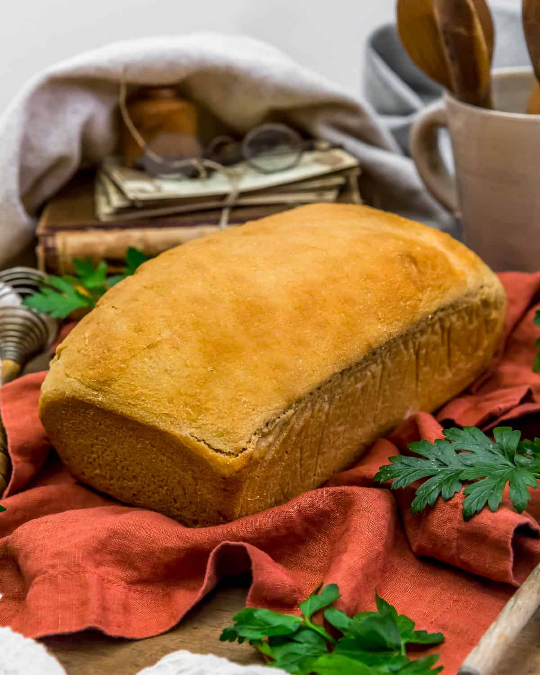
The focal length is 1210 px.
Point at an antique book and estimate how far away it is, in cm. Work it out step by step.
Location: (142, 233)
Opposite edges: (40, 238), (358, 195)
Size in the image = sqrt((358 - 40)^2 + (238 - 195)^2) = 321 px
True size: about 18.2 cm
Depth = focal length * true size / size in the image = 1210 * 18.2 / 321 = 68.6 cm
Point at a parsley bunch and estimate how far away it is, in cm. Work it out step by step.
Location: (79, 287)
Opposite edges: (29, 307), (146, 256)
Size in the image = sqrt((146 - 29)^2 + (307 - 256)^2) = 128 px
True size: about 6.7 cm
Depth = focal length * true size / size in the image = 1210 * 6.7 / 128 = 63.3 cm
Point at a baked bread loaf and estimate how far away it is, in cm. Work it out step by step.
Location: (266, 360)
Opposite edges: (53, 441), (492, 275)
Size in the image = sqrt((492 - 53)^2 + (441 - 275)^2) = 469 px
True size: about 20.2 cm
Depth = focal length * true size / size in the image = 1210 * 20.2 / 469 = 52.1 cm
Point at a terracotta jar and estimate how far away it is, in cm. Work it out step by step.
Location: (157, 122)
Opposite edges: (121, 152), (185, 100)
Size in the image = sqrt((185 - 121)^2 + (152 - 100)^2) = 82 px
True size: about 4.9 cm
Depth = focal length * true size / size in the image = 1210 * 4.9 / 82 = 72.3 cm
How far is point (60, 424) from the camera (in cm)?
52.1
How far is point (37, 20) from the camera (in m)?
0.813
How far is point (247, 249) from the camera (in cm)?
54.9
